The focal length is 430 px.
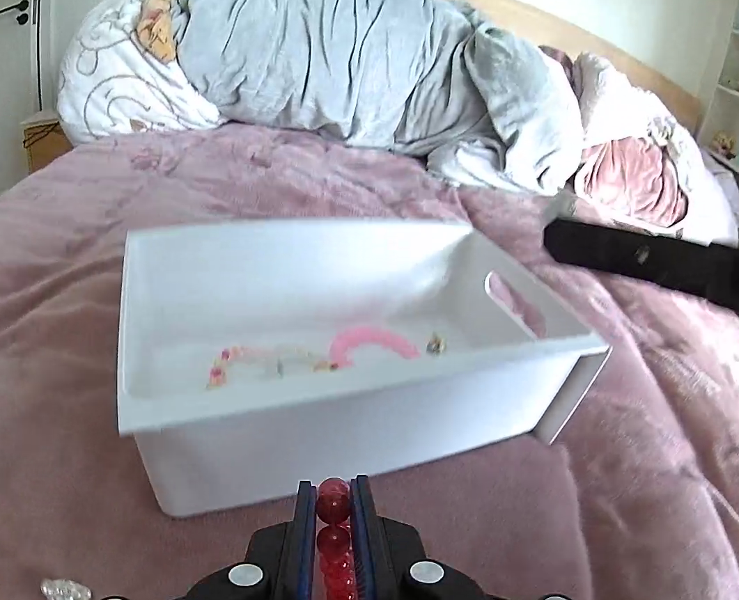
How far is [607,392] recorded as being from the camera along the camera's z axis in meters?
0.352

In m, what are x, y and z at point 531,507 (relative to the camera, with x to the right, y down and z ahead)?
(0.112, 0.133, 0.248)

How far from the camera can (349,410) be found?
0.624 ft

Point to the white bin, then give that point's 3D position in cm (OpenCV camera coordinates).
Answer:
(356,420), at (-0.6, 5.8, 19.9)

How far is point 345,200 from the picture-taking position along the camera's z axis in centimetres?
62.2

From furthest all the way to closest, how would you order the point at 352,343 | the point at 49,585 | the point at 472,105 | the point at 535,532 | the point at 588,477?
1. the point at 472,105
2. the point at 352,343
3. the point at 588,477
4. the point at 535,532
5. the point at 49,585

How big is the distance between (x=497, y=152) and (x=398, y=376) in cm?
69.7

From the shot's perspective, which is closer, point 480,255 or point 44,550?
point 44,550

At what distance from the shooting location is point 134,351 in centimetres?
18.5

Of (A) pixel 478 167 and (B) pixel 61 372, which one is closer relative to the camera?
(B) pixel 61 372

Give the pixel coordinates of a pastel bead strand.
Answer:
[262, 361]

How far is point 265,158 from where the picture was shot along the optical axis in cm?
70.0

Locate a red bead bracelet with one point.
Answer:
(336, 553)

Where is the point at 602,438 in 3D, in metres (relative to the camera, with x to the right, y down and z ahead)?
(0.198, 0.105, 0.308)

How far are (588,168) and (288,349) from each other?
86.7 cm

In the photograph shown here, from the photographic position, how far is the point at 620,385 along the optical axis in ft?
1.195

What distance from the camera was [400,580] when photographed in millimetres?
70

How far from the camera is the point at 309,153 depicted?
0.778m

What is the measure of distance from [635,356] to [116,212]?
0.622 m

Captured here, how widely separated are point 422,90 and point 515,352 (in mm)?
740
